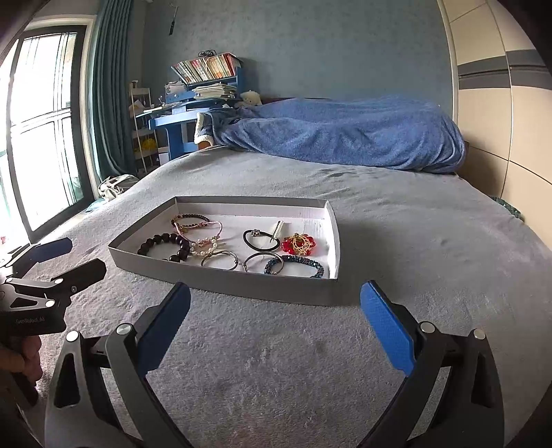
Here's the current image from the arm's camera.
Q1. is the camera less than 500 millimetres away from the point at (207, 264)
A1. yes

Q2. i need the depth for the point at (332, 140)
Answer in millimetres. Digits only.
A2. 876

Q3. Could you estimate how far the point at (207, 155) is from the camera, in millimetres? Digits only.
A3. 843

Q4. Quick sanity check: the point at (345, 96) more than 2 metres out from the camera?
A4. no

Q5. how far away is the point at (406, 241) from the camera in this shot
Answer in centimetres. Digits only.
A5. 28.9

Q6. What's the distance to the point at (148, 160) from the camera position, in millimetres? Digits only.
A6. 1851

